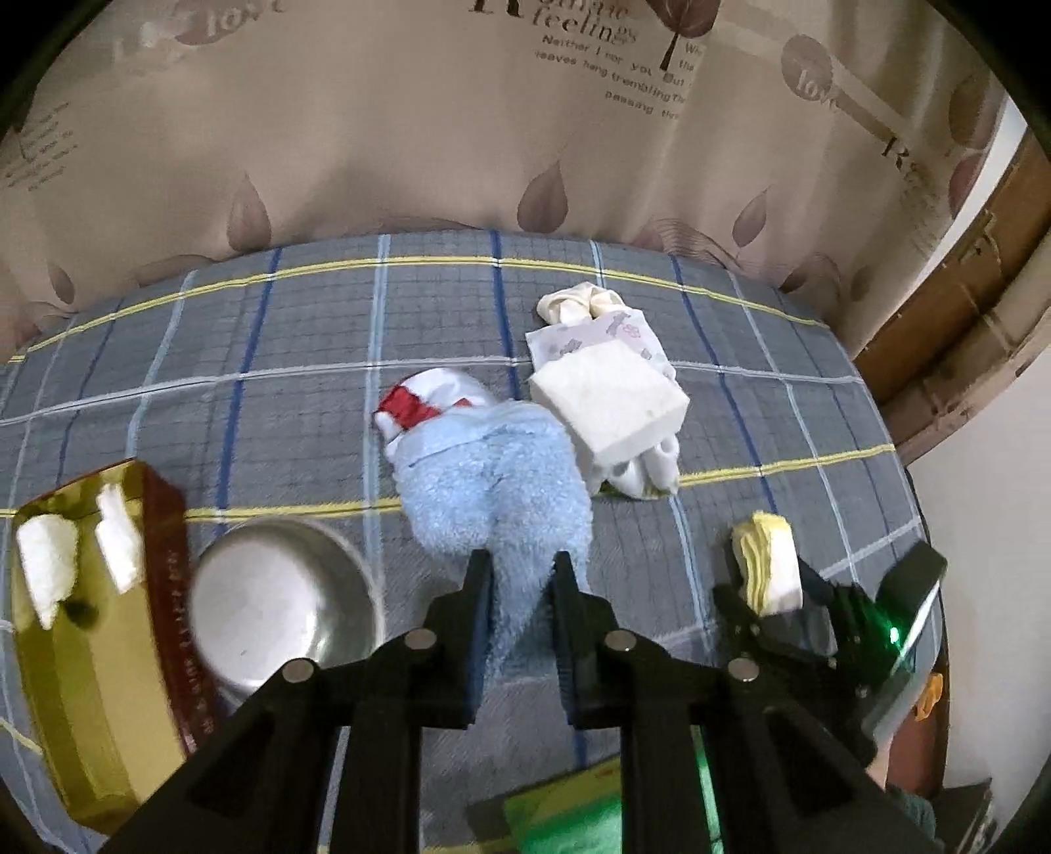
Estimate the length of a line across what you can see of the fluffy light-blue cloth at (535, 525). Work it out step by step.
True size: about 5.5 cm
Edges: (441, 556), (591, 508)
Apparent size = sqrt((591 - 441)^2 + (556 - 508)^2) = 157 px
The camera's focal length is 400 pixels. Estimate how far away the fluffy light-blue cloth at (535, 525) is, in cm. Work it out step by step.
Distance = focal length * true size / apparent size = 400 * 5.5 / 157 = 14.0 cm
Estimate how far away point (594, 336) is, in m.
0.283
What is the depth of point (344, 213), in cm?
29.2
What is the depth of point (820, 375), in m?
0.406
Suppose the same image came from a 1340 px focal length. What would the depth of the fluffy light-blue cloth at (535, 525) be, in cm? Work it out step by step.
Distance = focal length * true size / apparent size = 1340 * 5.5 / 157 = 46.9 cm
